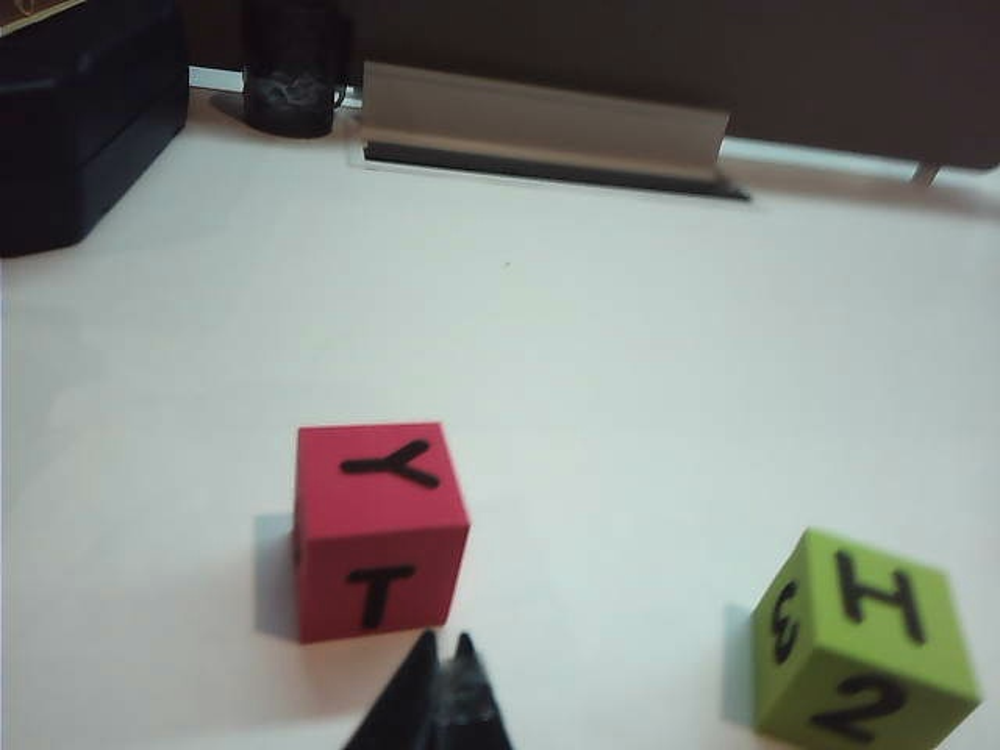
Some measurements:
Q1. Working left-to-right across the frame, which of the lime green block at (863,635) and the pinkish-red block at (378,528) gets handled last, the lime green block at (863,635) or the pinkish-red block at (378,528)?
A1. The lime green block.

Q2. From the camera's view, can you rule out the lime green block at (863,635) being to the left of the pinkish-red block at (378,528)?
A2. Yes.

